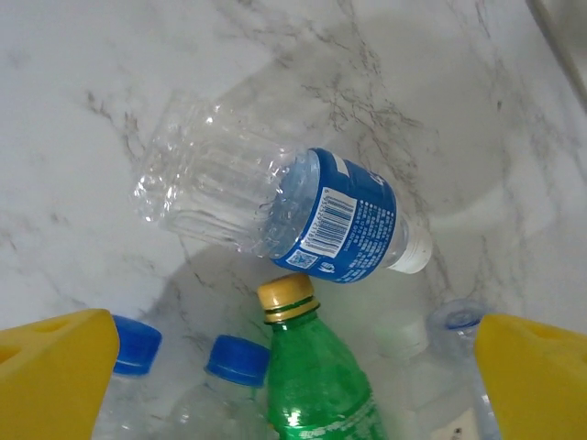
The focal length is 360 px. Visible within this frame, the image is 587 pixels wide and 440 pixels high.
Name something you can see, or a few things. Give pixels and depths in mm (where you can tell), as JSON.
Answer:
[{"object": "green yellow-capped bottle", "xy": [316, 376], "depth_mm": 176}, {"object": "crushed clear blue-labelled bottle", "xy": [275, 206]}]

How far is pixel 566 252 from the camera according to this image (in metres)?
0.334

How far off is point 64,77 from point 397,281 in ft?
0.765

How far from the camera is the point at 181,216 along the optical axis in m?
0.196

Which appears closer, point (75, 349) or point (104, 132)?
point (75, 349)

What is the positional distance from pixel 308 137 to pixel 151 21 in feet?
0.354

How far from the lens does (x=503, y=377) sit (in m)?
0.083

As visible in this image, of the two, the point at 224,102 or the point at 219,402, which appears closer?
the point at 219,402

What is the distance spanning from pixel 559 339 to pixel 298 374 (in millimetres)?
127

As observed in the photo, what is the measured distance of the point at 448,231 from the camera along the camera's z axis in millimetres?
275

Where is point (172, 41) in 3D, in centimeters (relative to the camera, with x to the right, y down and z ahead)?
(-6.5, -9.7, 19.5)

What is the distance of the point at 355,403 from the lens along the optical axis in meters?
0.173

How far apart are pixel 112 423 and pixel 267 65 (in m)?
0.215

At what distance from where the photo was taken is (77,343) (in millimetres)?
80

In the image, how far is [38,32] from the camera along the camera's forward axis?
0.170 metres

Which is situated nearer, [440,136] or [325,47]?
[325,47]

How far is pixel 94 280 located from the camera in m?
0.180

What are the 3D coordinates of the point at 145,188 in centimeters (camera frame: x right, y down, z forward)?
(-7.8, -1.6, 18.9)
